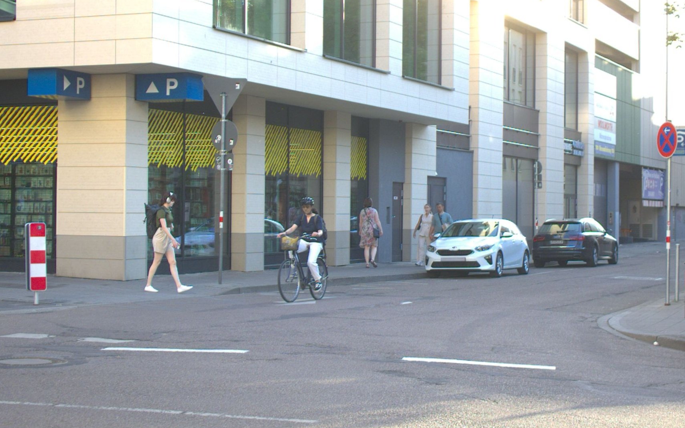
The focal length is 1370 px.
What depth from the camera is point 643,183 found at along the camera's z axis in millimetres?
75869

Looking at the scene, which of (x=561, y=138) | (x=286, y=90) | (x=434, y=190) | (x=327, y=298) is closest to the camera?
(x=327, y=298)

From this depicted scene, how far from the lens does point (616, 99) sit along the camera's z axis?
61498mm

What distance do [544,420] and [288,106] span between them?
20.8m

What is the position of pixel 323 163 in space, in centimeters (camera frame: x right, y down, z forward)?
(-47, -122, 3370)

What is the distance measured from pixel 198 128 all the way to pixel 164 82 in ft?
9.41

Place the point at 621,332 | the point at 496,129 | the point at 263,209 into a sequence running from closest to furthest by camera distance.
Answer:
the point at 621,332
the point at 263,209
the point at 496,129

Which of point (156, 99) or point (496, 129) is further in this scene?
point (496, 129)

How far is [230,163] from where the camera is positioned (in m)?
25.3

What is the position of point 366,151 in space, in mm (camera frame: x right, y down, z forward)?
(629, -1641, 35989)

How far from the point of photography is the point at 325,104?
29.9m

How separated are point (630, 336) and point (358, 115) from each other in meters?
15.1

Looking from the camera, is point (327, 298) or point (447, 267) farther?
point (447, 267)

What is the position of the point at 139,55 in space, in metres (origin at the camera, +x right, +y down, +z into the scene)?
(-3.50, -2.72, 23.70)

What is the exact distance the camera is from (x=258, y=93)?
2548 cm

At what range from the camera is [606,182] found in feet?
192

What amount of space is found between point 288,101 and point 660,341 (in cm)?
1300

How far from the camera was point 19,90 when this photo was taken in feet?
87.7

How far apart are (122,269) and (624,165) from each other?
136 ft

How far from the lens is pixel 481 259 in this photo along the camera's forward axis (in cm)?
3252

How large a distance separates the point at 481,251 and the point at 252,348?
17.7m

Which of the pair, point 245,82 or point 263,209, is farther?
point 263,209

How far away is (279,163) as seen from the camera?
1233 inches
